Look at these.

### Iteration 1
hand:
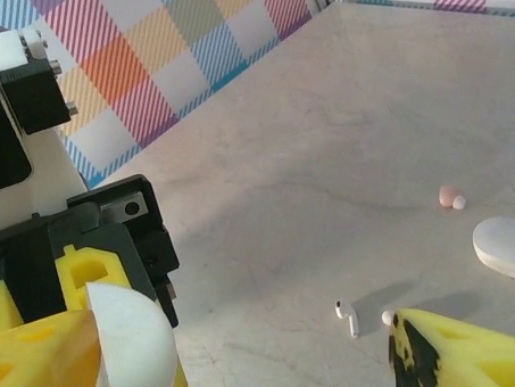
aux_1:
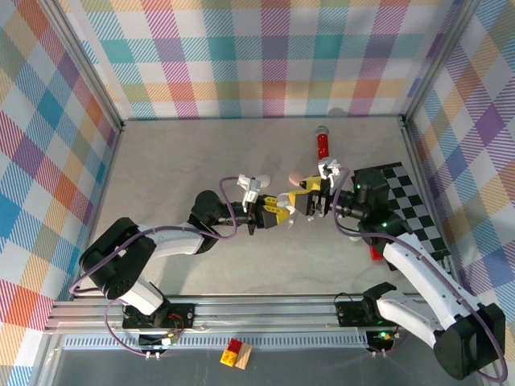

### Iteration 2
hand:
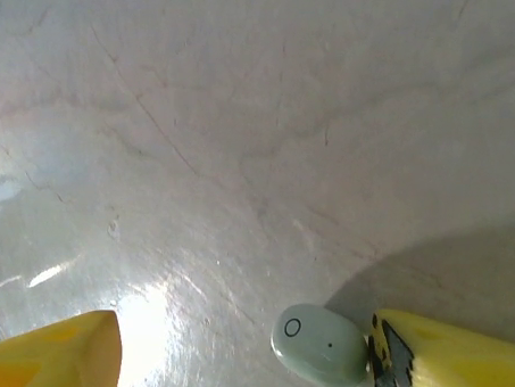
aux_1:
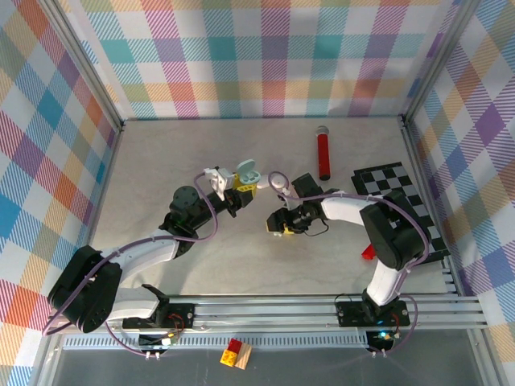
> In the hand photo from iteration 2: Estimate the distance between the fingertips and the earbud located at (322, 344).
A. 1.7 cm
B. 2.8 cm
A
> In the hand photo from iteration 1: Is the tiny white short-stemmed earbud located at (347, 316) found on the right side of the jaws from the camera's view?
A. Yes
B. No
A
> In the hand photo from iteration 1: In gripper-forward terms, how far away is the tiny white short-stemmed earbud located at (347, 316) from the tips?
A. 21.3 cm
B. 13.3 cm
A
